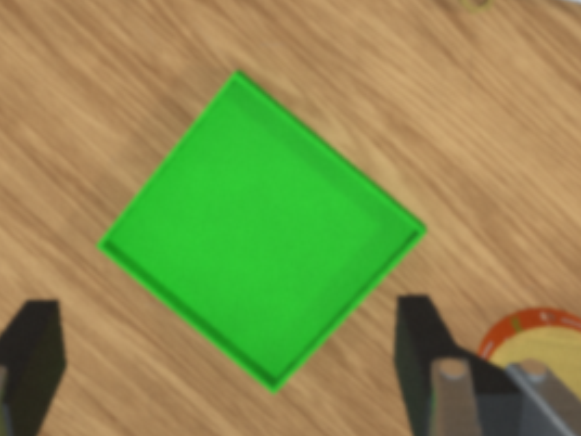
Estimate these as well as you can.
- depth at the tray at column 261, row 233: 46.5 cm
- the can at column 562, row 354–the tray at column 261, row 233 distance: 20.3 cm
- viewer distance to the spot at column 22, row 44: 44.6 cm
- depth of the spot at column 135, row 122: 45.4 cm
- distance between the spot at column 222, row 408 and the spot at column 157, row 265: 11.8 cm
